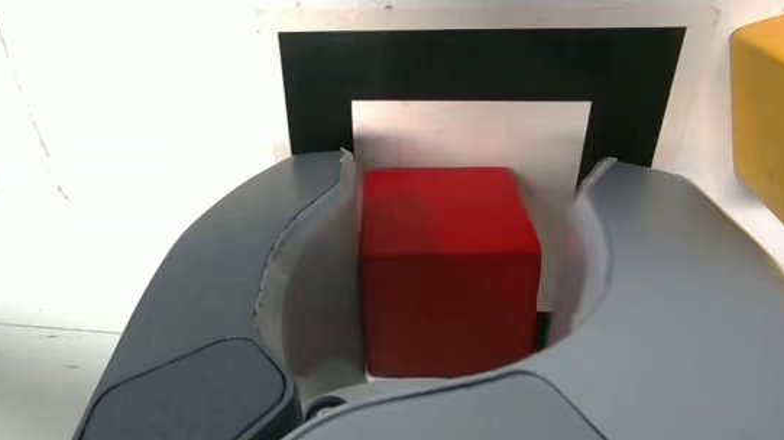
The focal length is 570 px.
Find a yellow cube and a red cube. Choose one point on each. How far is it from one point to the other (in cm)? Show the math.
Yellow cube: pixel (771, 49), depth ≈ 11.5 cm
Red cube: pixel (449, 240), depth ≈ 12.6 cm
Gap in the image plane ≈ 7.6 cm
Depth gap = 12.6 − 11.5 = 1.1 cm
Total distance = √(gap in the image plane² + depth gap²) = √(7.6² + 1.1²) = 7.7 cm
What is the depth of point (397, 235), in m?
0.129
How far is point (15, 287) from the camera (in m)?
0.207
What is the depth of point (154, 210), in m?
0.179
